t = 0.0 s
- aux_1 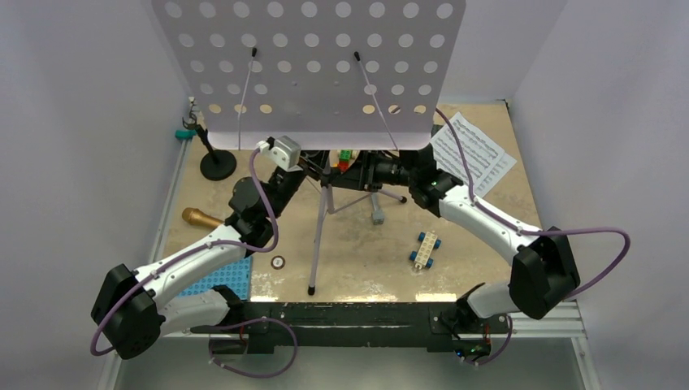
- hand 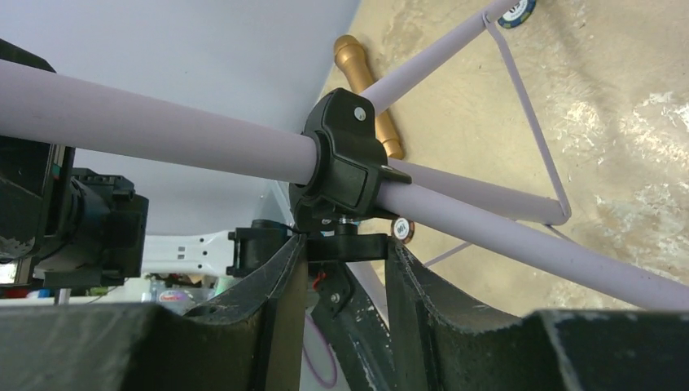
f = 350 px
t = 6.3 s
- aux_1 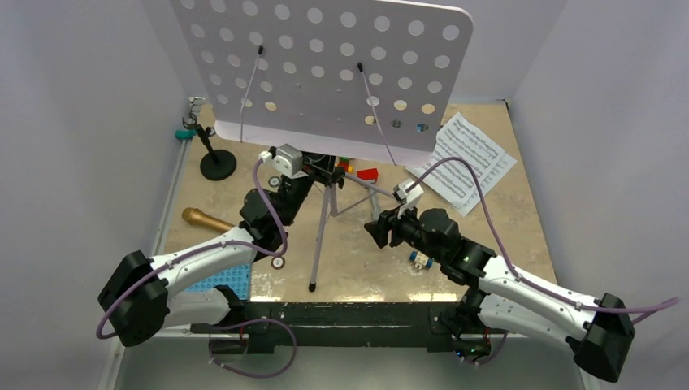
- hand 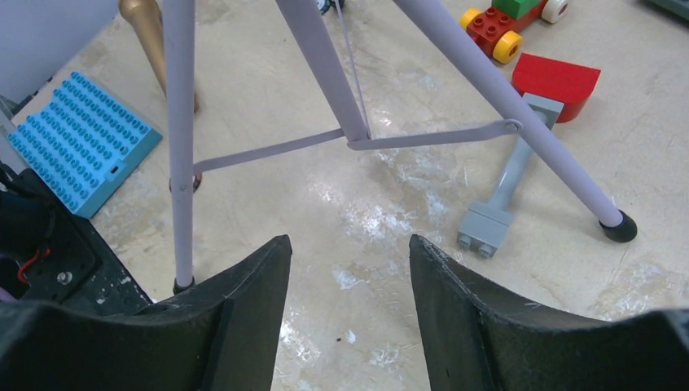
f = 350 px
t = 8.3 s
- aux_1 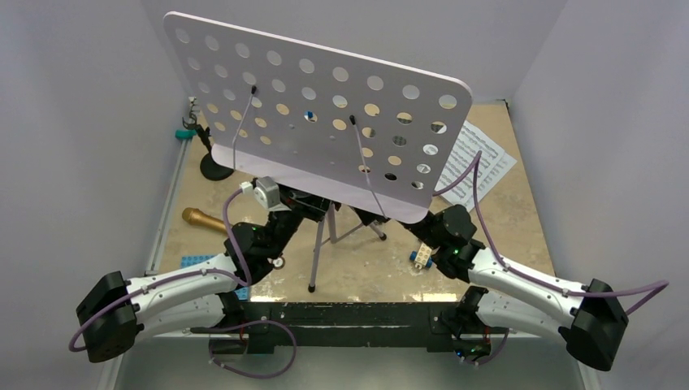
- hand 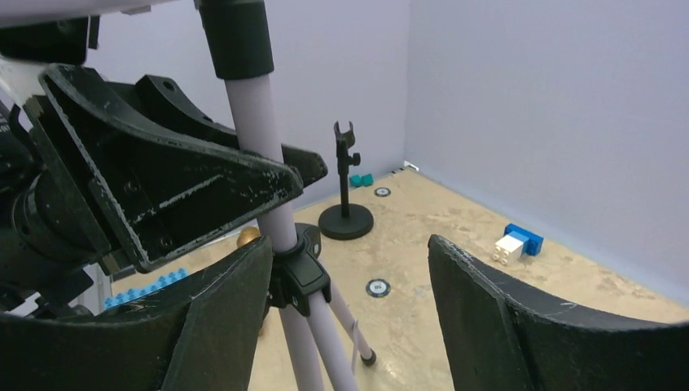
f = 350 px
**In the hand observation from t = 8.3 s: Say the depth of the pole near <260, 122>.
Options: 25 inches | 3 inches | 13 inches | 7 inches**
7 inches

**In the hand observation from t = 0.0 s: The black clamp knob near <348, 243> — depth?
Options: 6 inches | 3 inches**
6 inches

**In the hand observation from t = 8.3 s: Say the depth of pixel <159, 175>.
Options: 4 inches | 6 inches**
6 inches

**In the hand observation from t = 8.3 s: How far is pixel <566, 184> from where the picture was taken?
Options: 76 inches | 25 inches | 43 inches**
25 inches

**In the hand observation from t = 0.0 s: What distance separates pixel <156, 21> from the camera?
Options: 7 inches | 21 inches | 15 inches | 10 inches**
21 inches

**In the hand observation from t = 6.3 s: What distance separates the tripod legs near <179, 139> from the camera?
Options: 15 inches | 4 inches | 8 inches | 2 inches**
8 inches

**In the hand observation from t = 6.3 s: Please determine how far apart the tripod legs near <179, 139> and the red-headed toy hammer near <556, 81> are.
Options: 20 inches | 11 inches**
11 inches

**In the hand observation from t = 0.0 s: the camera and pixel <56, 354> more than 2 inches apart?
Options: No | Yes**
No

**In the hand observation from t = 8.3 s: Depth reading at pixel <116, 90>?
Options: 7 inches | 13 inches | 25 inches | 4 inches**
7 inches

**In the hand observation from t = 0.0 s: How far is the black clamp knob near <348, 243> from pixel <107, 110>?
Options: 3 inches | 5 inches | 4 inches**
4 inches

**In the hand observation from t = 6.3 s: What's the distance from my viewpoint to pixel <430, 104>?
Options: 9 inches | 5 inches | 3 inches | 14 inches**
14 inches

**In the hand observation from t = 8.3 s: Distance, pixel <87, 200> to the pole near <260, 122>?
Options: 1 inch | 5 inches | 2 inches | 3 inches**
3 inches

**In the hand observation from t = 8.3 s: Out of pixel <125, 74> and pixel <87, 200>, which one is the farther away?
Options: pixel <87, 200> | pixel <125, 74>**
pixel <125, 74>

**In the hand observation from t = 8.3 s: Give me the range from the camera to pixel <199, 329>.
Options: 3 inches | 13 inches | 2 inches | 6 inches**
3 inches

